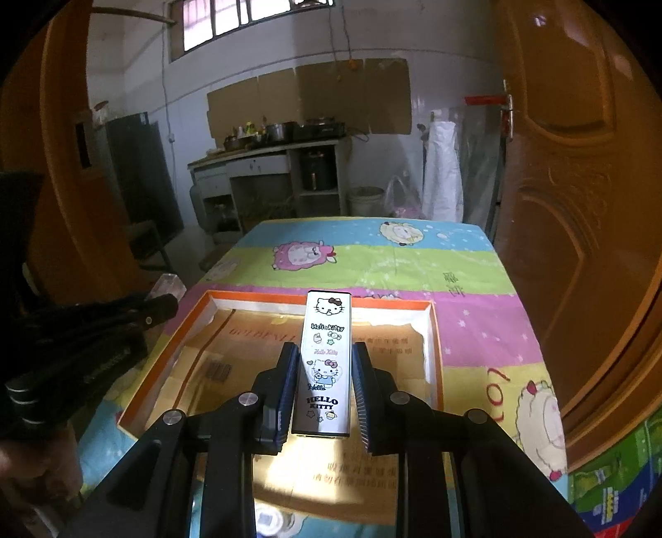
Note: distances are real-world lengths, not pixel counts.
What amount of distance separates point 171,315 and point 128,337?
3.06 inches

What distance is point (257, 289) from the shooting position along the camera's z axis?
38.5cm

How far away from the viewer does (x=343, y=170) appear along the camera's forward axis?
63.77 inches

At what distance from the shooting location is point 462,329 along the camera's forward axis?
0.274 m

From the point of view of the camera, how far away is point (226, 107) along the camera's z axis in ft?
5.875

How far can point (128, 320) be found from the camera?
0.112 metres

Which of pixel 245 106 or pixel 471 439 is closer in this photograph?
pixel 471 439

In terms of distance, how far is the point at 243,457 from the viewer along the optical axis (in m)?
0.050

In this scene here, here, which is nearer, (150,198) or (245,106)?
(245,106)

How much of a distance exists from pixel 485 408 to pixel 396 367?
10.3 centimetres

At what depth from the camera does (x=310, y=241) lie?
0.500 meters

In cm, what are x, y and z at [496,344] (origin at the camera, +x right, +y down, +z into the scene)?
(20.0, 7.2, 24.6)

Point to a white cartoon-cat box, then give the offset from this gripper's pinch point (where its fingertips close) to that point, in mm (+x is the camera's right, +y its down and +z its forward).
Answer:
(325, 364), offset (-1, 1, -16)

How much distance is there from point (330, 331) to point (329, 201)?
1.715 meters

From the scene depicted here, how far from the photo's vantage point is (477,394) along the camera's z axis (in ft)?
0.667

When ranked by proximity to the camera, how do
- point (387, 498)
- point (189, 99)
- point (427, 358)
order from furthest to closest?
point (189, 99), point (427, 358), point (387, 498)

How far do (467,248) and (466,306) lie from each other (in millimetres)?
171

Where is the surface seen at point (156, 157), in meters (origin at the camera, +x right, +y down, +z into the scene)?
(-1.825, -1.350, 2.048)
